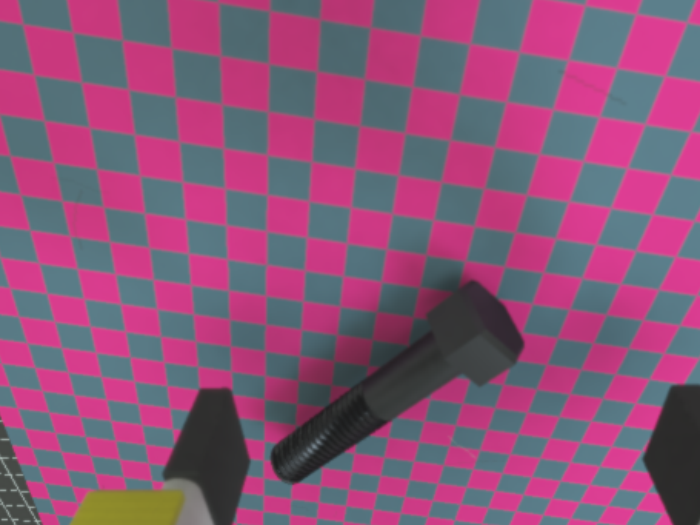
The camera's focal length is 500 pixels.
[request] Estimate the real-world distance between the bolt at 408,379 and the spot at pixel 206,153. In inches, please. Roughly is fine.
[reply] 3
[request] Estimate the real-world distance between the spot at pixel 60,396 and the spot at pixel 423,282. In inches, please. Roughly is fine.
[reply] 6
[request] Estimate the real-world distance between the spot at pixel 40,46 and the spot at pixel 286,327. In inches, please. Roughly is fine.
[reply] 4
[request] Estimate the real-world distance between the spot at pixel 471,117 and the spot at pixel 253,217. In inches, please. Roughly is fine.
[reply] 3
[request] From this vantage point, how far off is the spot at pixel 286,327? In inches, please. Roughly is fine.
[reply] 7
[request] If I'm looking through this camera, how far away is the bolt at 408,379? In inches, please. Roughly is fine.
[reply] 6
